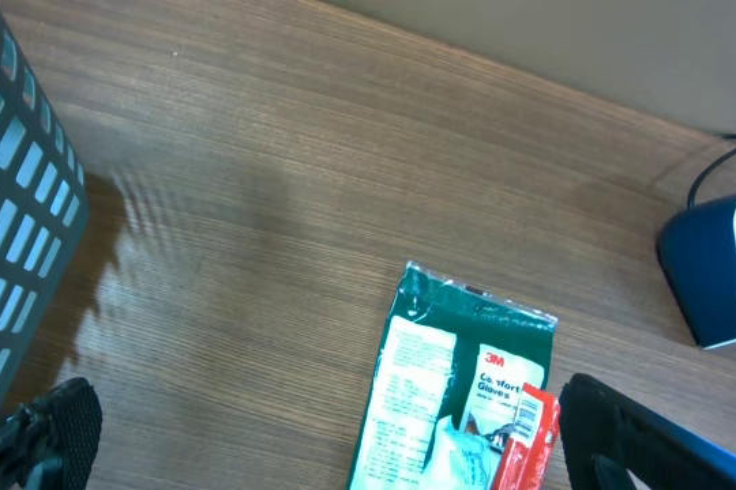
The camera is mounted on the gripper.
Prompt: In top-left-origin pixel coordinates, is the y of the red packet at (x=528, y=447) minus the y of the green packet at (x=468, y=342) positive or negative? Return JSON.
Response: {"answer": "positive"}

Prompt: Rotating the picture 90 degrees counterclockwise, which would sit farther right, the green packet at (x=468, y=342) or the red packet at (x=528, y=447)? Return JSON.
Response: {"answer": "the red packet"}

